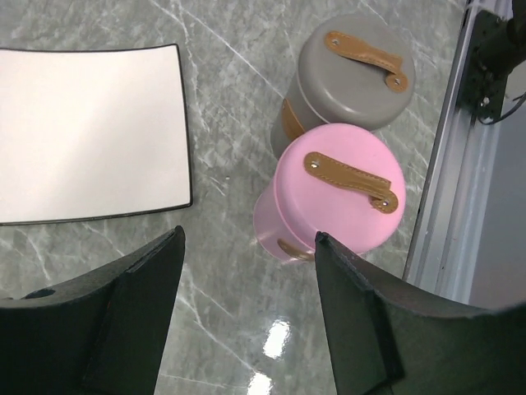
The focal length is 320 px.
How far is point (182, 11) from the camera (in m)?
0.453
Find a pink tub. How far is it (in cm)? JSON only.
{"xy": [339, 185], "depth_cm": 24.1}
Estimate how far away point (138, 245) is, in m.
0.367
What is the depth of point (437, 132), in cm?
47.4
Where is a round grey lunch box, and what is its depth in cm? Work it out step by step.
Position in the image: (353, 78)
Edges: (319, 25), (348, 123)
Apparent span = sqrt((348 - 319)^2 + (123 - 25)^2) = 102 px
Real span: about 9.2 cm
Distance = focal length * real span / apparent span = 320 * 9.2 / 102 = 28.9 cm
